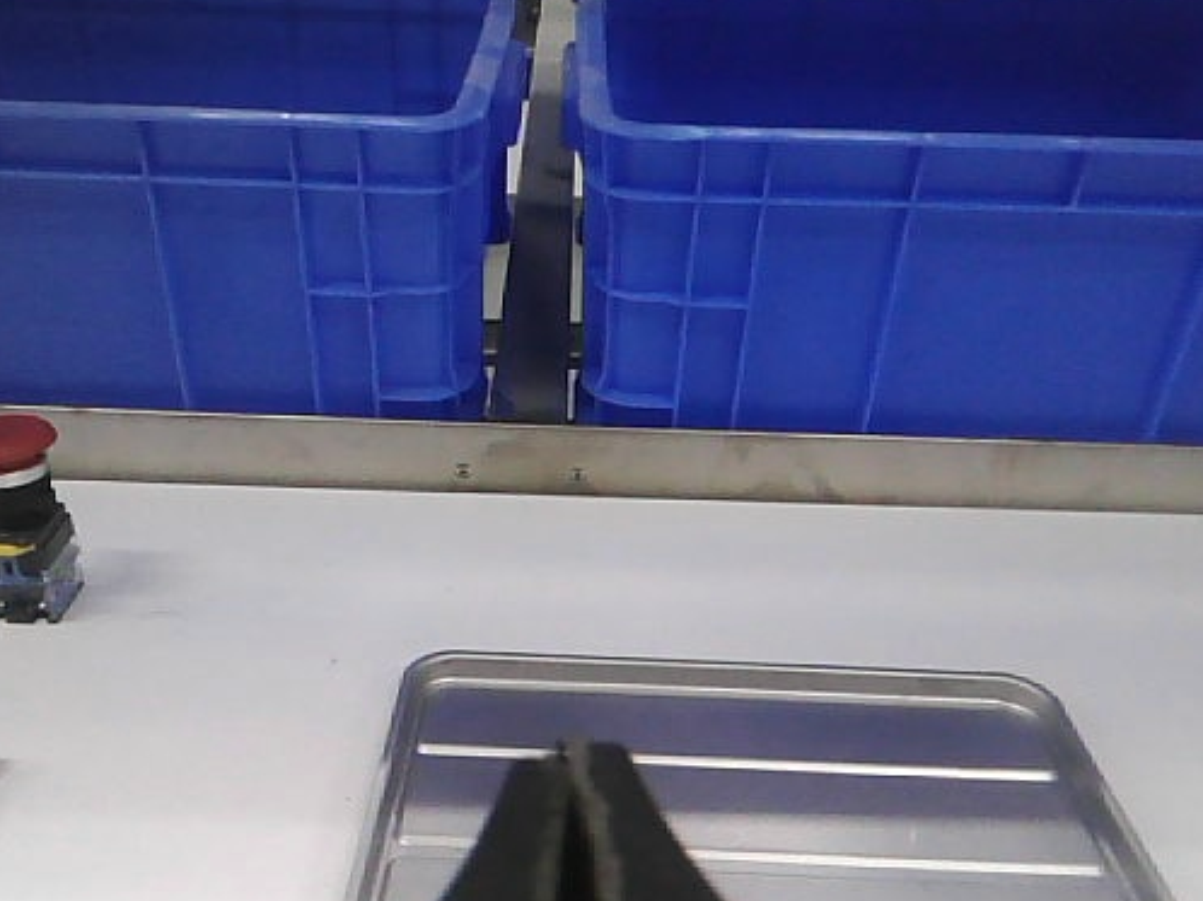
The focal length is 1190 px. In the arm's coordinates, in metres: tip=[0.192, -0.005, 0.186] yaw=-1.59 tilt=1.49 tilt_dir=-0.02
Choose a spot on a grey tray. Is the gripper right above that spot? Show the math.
Grey tray: pixel (911, 832)
Spot straight below the gripper: below the picture
Gap right in the picture ≈ 0.110 m
Gap up in the picture ≈ 0.207 m
Picture right, in the arm's axes = (cos(yaw), sin(yaw)) = (cos(-1.59), sin(-1.59)) = (-0.019, -1.000)
Picture up, in the arm's axes = (-sin(yaw), cos(yaw)) = (1.000, -0.019)
Move = gap right × picture right + gap up × picture up = 0.110 × (-0.019, -1.000) + 0.207 × (1.000, -0.019) = (0.205, -0.114) m
Target = tip + move = (0.192, -0.005) + (0.205, -0.114) = (0.397, -0.119) m
Length of the move = √(0.205² + (-0.114)²) = 0.235 m
Lined up (within 0.02 m)? 0.235 ≥ 0.02, so no
